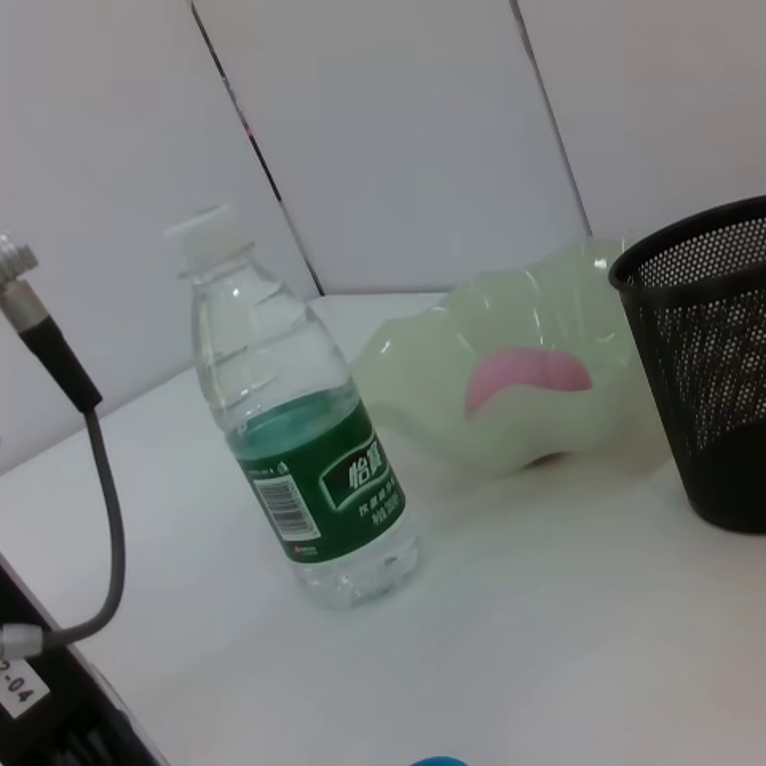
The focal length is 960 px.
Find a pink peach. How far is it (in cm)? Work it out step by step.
Pixel: (530, 382)
Endpoints: (468, 384), (581, 362)
Size in pixels = √((581 − 468)² + (384 − 362)²) = 115 px
Real size ≈ 5.6 cm
Distance = focal length × real size / size in pixels = 960 × 5.6 / 115 = 46.7 cm
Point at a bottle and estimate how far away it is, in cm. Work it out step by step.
Pixel: (308, 463)
Endpoints: (193, 217), (381, 592)
Size in pixels = √((381 − 193)² + (592 − 217)²) = 419 px
Real size ≈ 17.6 cm
Distance = focal length × real size / size in pixels = 960 × 17.6 / 419 = 40.3 cm
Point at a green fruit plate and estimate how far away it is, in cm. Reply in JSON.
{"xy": [418, 375], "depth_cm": 56.8}
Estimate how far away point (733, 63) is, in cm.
52.5
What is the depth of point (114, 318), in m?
0.887
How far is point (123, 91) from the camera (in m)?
0.871
